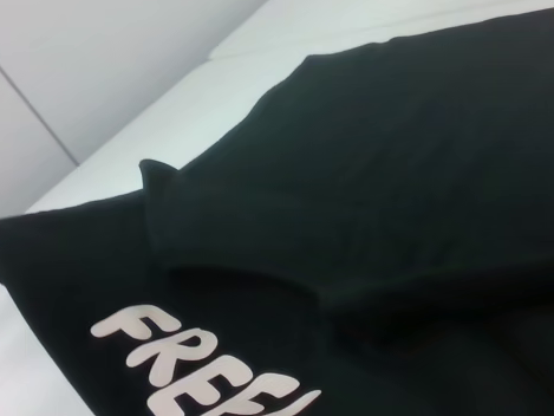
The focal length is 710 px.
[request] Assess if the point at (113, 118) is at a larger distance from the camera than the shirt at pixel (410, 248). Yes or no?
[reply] Yes
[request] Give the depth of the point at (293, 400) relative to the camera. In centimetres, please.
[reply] 33.4 centimetres
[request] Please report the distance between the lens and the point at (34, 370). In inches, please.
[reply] 20.2 inches
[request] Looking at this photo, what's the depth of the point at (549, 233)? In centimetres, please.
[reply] 34.1 centimetres
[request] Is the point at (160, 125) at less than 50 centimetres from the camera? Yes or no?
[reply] No
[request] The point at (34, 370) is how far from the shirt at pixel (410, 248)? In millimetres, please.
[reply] 293 millimetres
